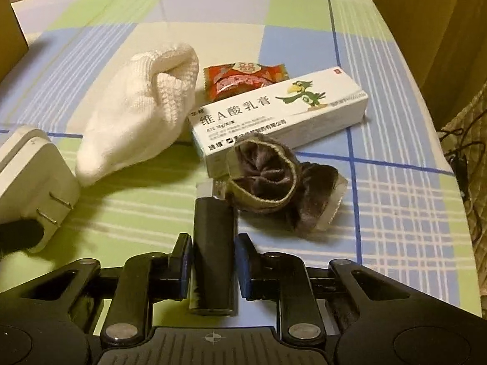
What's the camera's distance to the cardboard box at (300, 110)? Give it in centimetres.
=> 19.4 centimetres
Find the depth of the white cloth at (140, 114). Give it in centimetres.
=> 16.0 centimetres
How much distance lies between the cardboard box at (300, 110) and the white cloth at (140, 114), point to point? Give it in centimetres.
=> 10.1 centimetres
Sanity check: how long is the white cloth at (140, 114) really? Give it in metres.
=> 0.088 metres
